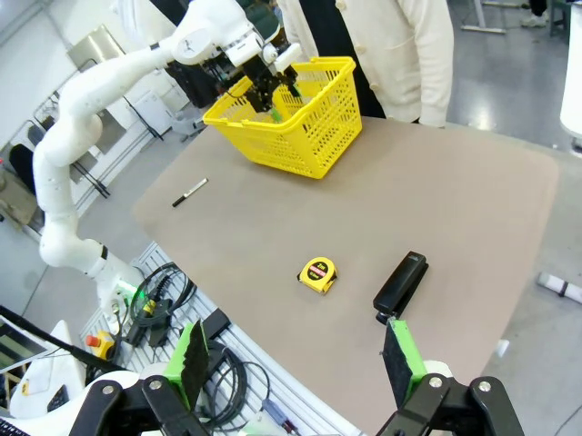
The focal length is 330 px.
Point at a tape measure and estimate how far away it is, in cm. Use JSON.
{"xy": [318, 274], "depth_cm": 56.6}
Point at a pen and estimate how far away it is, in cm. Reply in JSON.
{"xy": [203, 182], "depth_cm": 98.7}
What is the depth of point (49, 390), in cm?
86.5
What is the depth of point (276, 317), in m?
0.578
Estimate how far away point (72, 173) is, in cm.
366.6
